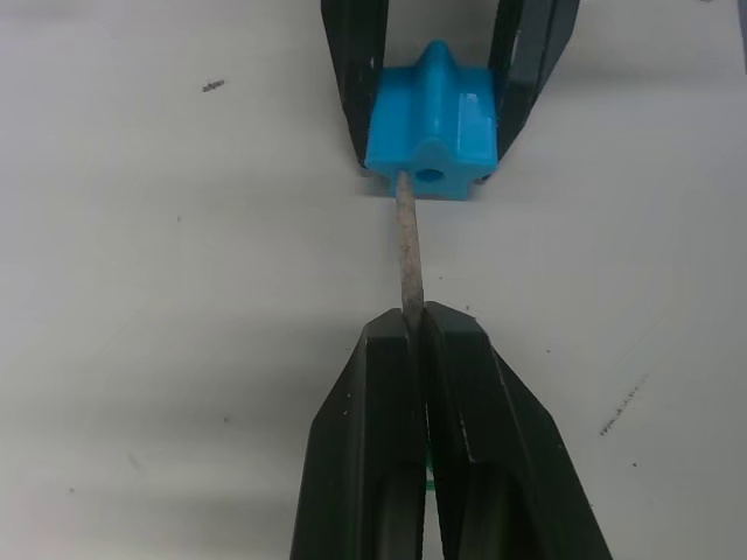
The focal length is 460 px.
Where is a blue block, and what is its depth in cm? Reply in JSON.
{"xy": [434, 131], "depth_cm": 11.0}
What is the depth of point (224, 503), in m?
0.117
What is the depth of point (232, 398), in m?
0.125
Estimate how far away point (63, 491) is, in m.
0.125
